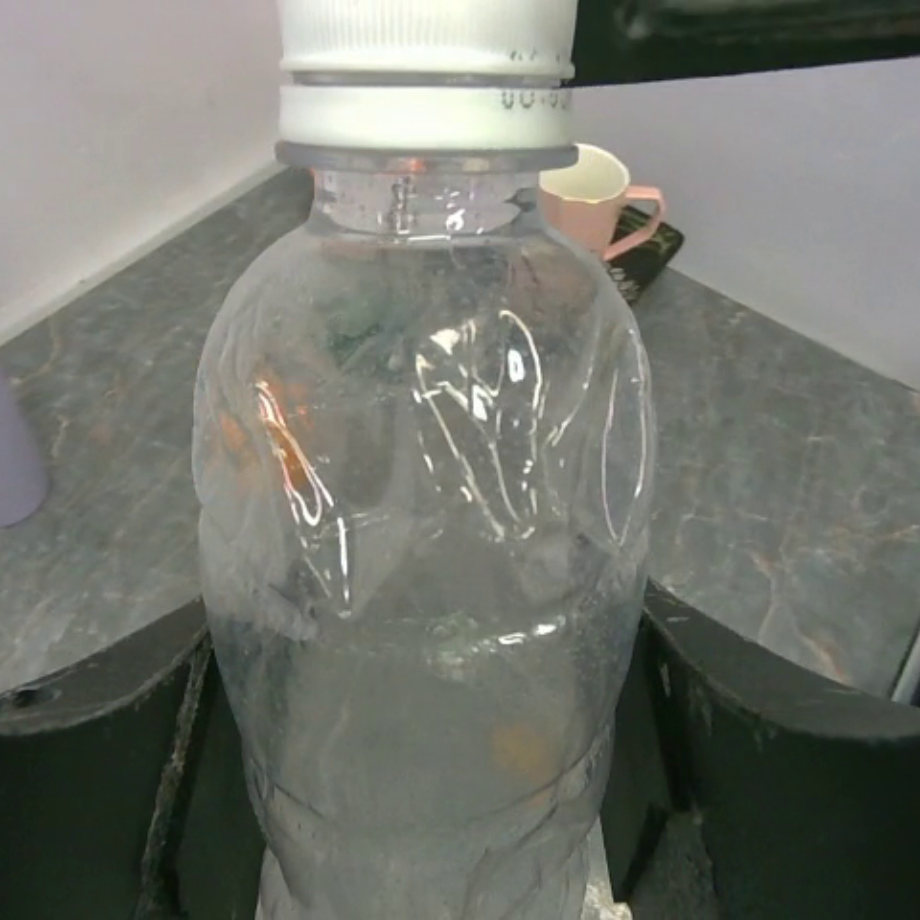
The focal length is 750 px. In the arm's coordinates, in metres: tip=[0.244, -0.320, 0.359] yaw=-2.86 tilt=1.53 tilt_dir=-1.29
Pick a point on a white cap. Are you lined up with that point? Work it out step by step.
White cap: pixel (495, 39)
Spot straight below the gripper: (423, 864)
Offset right in the picture ≈ 0.002 m
Offset up in the picture ≈ -0.007 m (measured parallel to the ground, though from here the point appears above the landing spot)
Picture right, in the arm's axes = (cos(yaw), sin(yaw)) = (cos(-2.86), sin(-2.86)) = (-0.961, -0.278)
Picture up, in the arm's axes = (-sin(yaw), cos(yaw)) = (0.278, -0.961)
Move = offset right · picture right + offset up · picture up = 0.002 · (-0.961, -0.278) + (-0.007) · (0.278, -0.961) = (-0.004, 0.006) m
Goal = tip + move = (0.244, -0.320) + (-0.004, 0.006) = (0.240, -0.314) m
Distance to move = √((-0.004)² + 0.006²) = 0.007 m
Lined up (within 0.02 m)? 0.007 < 0.02, so yes
